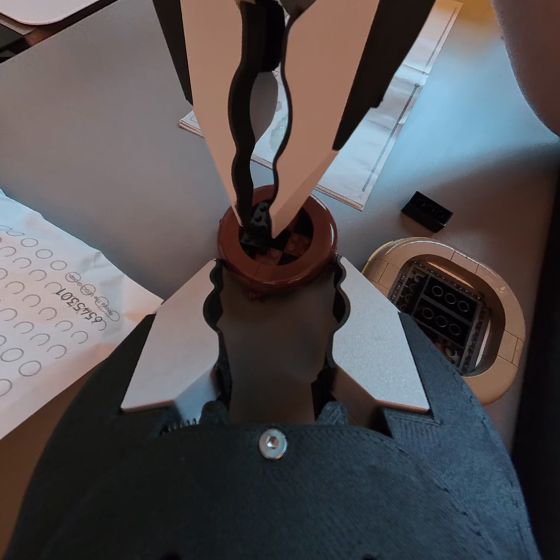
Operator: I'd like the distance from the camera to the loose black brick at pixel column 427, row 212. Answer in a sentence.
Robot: The loose black brick at pixel column 427, row 212 sits about 0.181 m away.
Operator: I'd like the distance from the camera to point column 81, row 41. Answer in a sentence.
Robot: Point column 81, row 41 sits about 0.239 m away.
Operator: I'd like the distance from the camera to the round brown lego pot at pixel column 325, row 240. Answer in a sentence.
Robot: The round brown lego pot at pixel column 325, row 240 sits about 0.145 m away.
